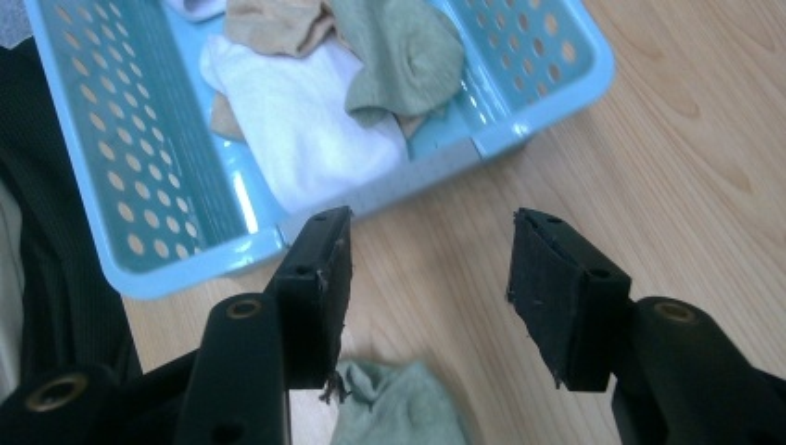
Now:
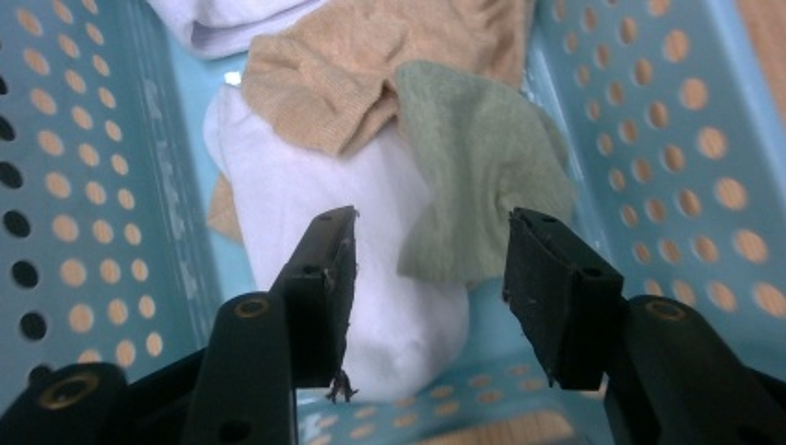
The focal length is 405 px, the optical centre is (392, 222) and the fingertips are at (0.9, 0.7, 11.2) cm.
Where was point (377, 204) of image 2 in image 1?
[329, 85]
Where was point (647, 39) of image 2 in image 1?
out of view
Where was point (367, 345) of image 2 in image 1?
[336, 178]
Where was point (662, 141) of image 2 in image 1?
out of view
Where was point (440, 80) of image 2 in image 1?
out of view
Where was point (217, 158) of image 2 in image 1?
[212, 81]
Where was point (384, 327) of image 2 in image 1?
[346, 164]
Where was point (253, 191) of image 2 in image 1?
[241, 90]
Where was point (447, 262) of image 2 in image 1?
[379, 102]
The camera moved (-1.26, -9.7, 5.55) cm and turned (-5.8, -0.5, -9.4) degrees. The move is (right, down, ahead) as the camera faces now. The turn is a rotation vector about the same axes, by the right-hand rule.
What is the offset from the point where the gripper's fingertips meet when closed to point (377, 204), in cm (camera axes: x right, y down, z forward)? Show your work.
Match in image 1: (329, 85)
Lens distortion: small
Without the rotation = (329, 85) rotated by (5.8, 0.5, 9.4) degrees = (358, 29)
Shift in y = 29 - 204 = -175 px
Pixels from centre = 29 - 222 = -193 px
Depth = (focal length * move down - pixels from centre * move ahead) / shift = (405 * (-9.7) - (-193) * 5.55) / (-175) = (-3928.5 - (-1071.15)) / (-175) = -2857.35 / (-175) = 16.3 cm
Right of the camera = (x - centre x) * depth / focal length = (377 - 392) * 16.3 / 405 = -0.6 cm
Down from the camera = (y - centre y) * depth / focal length = (204 - 222) * 16.3 / 405 = -0.7 cm
From the fingertips = (right, down, depth) - fingertips = (-0.6, -0.7, 16.3) - (0.9, 0.7, 11.2) = (-1.5, -1.4, 5.1) cm
Between the fingers? no
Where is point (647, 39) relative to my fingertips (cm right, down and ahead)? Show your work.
Match in image 1: out of view, so can't triangulate
Depth ≈ 12.7 cm
Right of the camera = (x - centre x) * depth / focal length = (647 - 392) * 12.7 / 405 = 8.0 cm
Down from the camera = (y - centre y) * depth / focal length = (39 - 222) * 12.7 / 405 = -5.7 cm
From the fingertips = (right, down, depth) - fingertips = (8.0, -5.7, 12.7) - (0.9, 0.7, 11.2) = (7.1, -6.4, 1.5) cm
Between the fingers? no
